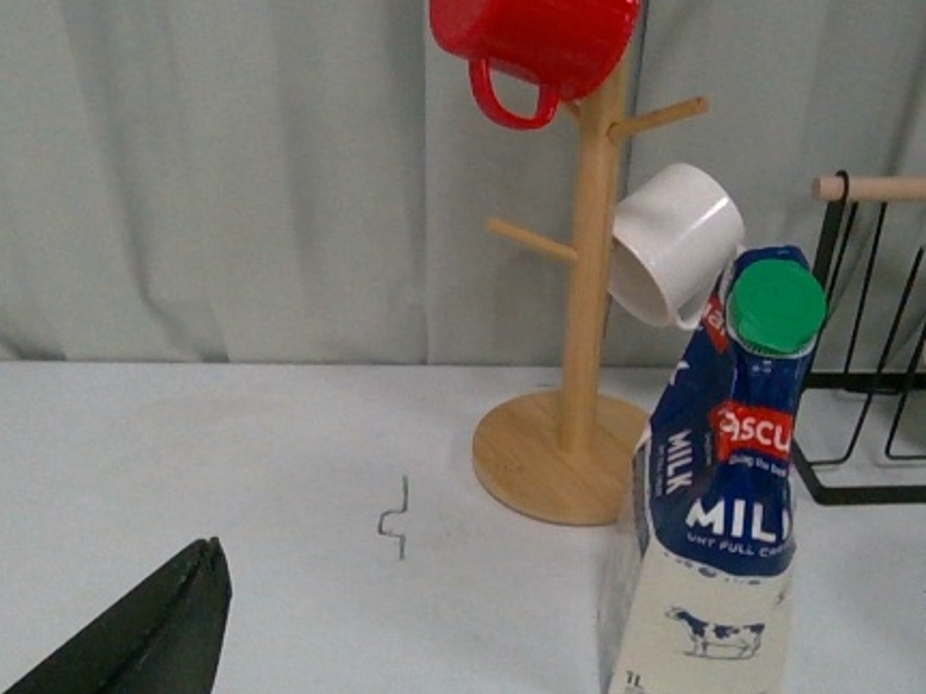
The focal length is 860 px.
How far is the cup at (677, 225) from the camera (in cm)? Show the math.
Real size ≈ 8.7 cm
Endpoints: (632, 312), (705, 174)
Size in the image = sqrt((705 - 632)^2 + (312 - 174)^2) = 156 px
Distance from the camera = focal length * real size / size in the image = 860 * 8.7 / 156 = 48.0 cm
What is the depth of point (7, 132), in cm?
49.2
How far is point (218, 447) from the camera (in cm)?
53.7
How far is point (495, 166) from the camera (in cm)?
50.8
